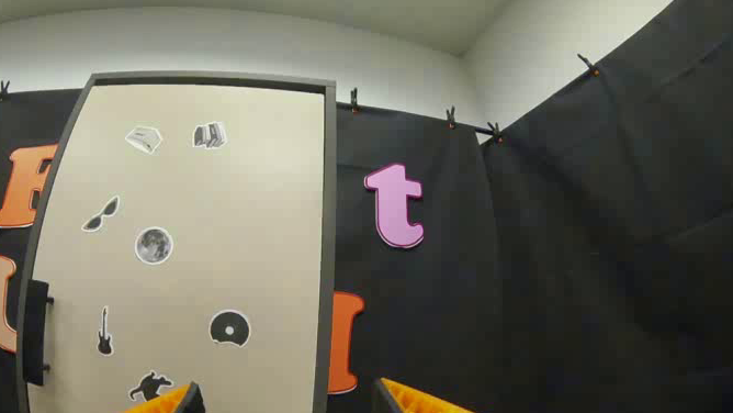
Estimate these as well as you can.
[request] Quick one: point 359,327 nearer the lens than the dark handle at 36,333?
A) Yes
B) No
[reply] B)
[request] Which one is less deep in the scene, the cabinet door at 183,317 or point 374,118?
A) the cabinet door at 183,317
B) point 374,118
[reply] A)
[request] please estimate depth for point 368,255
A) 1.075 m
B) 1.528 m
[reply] A)
